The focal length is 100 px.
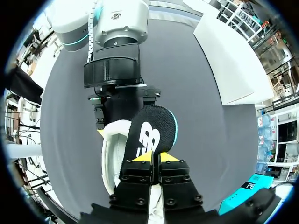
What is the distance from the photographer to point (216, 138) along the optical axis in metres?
0.246

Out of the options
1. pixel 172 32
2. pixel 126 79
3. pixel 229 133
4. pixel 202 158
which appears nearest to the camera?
pixel 126 79

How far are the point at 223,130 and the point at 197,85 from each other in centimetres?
16.2

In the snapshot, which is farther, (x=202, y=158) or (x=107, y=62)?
(x=202, y=158)

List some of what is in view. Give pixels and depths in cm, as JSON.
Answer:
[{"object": "insole", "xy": [152, 133], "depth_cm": 11.0}]

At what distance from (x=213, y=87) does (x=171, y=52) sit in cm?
18.1

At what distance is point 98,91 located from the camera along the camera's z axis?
15.9 cm

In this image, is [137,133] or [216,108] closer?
[137,133]

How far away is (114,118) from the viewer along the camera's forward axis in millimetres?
217

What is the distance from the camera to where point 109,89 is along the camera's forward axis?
144 millimetres

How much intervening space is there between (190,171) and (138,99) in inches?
9.12

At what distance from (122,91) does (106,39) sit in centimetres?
9.6

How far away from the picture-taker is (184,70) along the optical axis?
27.0 cm

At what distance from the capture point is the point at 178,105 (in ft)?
0.807

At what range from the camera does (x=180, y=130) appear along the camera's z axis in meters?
0.235

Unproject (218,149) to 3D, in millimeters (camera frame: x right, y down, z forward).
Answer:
(188, 104, 242)

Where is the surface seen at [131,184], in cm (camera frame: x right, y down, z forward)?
(-1.9, 5.3, 6.0)

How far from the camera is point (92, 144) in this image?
0.197 meters
